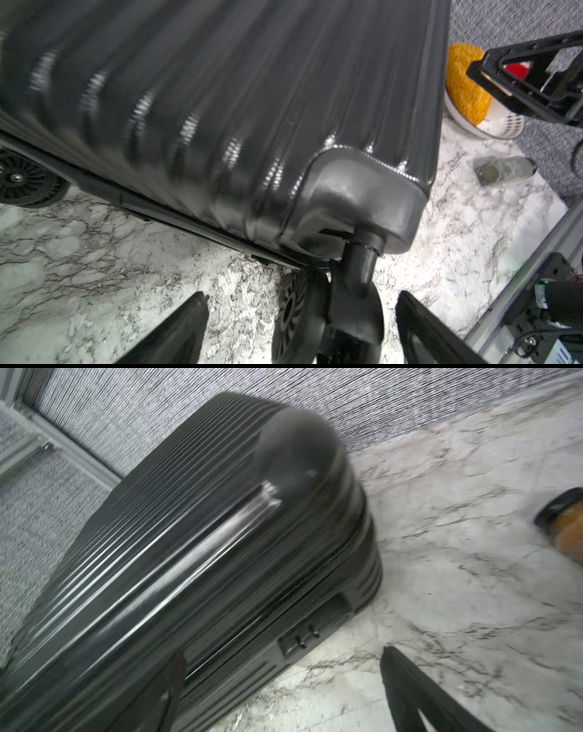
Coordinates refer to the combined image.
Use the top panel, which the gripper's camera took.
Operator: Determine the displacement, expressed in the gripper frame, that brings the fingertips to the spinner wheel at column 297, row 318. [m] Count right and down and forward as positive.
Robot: +0.000, +0.007, -0.003
